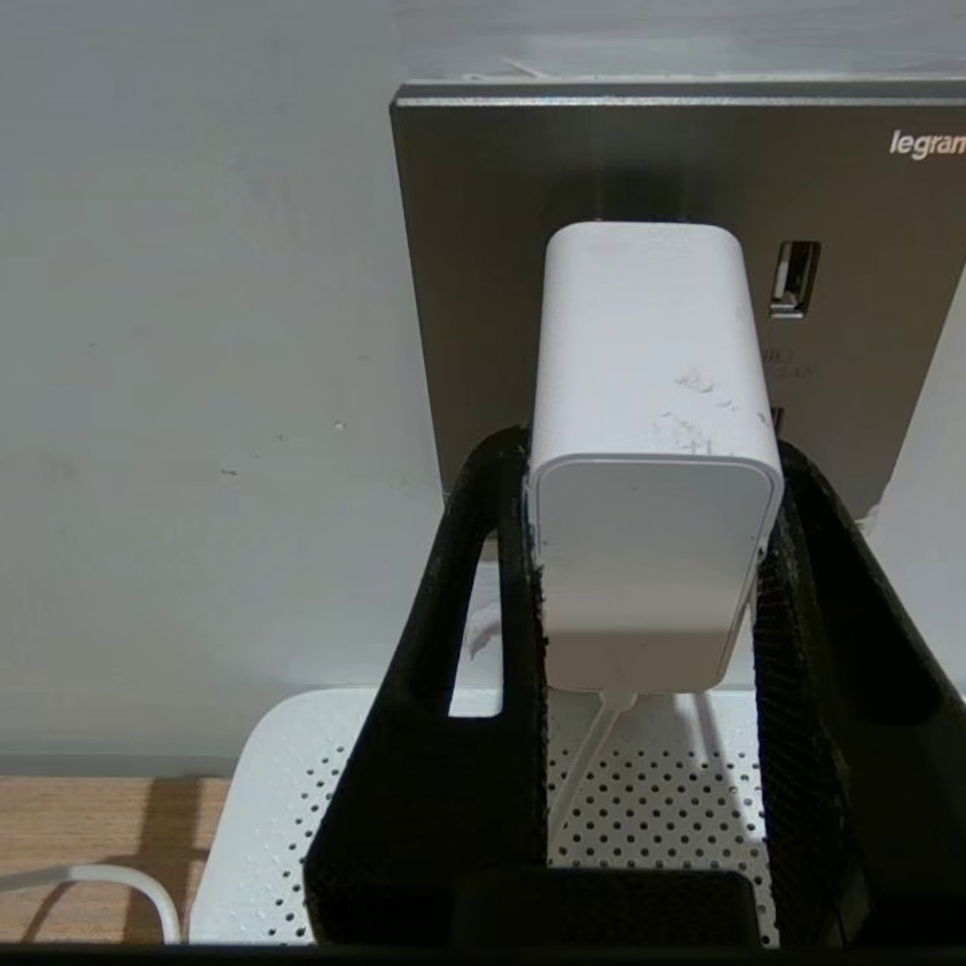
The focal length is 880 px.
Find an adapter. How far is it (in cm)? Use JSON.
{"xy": [655, 458], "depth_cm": 9.9}
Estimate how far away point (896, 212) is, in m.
0.126
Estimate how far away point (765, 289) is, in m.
0.136
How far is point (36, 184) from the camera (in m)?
0.134
